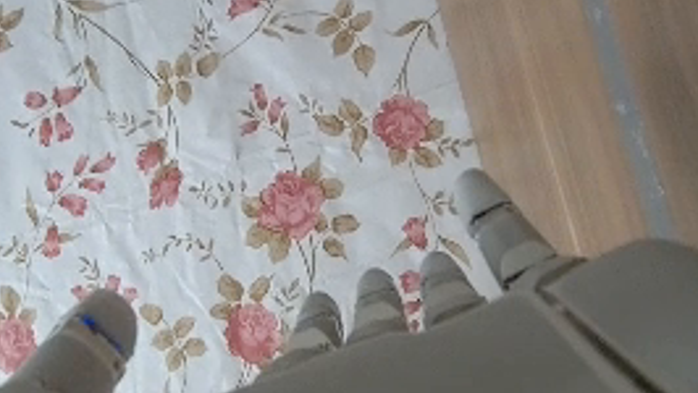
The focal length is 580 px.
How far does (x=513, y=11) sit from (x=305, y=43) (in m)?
0.23

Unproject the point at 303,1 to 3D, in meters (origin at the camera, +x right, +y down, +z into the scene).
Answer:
(-0.045, -0.168, 0.542)

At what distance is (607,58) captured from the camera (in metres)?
0.26

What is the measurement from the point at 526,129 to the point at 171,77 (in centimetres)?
32.6

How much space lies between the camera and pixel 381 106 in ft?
1.75

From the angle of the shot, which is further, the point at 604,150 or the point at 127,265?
the point at 127,265

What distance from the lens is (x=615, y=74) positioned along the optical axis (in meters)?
0.26

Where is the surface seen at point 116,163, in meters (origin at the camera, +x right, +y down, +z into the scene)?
(-0.220, -0.028, 0.529)

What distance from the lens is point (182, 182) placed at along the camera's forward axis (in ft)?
1.73

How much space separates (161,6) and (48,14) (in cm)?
11.5

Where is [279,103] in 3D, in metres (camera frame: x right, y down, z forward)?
(-0.067, -0.079, 0.533)

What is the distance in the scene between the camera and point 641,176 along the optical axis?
0.26 m

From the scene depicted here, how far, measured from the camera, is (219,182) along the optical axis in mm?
526

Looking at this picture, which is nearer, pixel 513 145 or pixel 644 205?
pixel 644 205

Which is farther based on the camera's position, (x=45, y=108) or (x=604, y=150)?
(x=45, y=108)

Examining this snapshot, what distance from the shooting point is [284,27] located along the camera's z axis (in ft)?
1.77

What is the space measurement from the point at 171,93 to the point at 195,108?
0.03m

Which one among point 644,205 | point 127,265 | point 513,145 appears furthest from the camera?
point 127,265

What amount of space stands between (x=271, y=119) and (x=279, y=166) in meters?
0.04

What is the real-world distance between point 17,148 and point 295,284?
11.59 inches

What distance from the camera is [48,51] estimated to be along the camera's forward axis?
54.3 centimetres

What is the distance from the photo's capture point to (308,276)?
51.8 cm

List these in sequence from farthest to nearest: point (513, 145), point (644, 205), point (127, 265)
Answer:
point (127, 265) > point (513, 145) > point (644, 205)
